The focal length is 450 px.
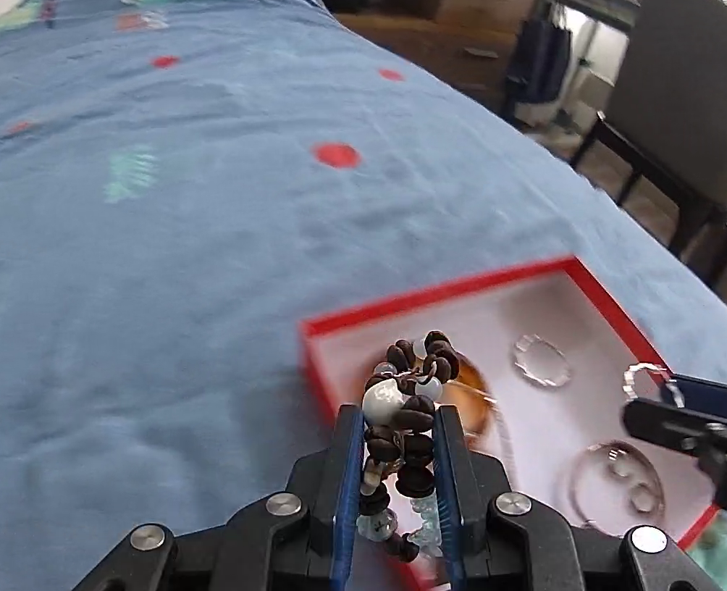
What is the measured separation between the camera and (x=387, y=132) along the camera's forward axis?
0.48 metres

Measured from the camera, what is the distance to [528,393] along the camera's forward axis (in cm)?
26.1

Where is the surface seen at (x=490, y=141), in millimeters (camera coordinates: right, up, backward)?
(155, 192, -513)

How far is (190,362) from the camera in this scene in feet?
0.79

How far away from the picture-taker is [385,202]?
37.4 centimetres

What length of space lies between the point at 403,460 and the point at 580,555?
0.05 metres

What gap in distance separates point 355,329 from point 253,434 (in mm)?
82

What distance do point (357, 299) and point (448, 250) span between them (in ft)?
0.30

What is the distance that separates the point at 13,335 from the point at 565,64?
1.85m

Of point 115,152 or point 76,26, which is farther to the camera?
point 76,26

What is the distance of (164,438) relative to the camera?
205mm

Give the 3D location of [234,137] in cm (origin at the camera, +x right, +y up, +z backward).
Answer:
(-13.6, 16.3, -42.9)

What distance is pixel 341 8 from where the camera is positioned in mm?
1298

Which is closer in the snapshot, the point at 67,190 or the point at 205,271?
the point at 205,271

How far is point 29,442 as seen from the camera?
7.26 inches

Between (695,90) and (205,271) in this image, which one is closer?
(205,271)

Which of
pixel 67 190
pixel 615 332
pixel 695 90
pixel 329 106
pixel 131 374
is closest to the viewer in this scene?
pixel 131 374

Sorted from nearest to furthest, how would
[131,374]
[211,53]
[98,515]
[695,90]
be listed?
1. [98,515]
2. [131,374]
3. [211,53]
4. [695,90]

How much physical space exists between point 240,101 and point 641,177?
138.2cm

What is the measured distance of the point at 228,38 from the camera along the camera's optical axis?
2.237 feet

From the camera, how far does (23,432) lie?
0.19 metres

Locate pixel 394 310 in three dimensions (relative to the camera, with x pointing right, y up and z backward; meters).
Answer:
(0.018, -0.009, -0.257)

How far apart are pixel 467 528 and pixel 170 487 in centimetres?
17.4
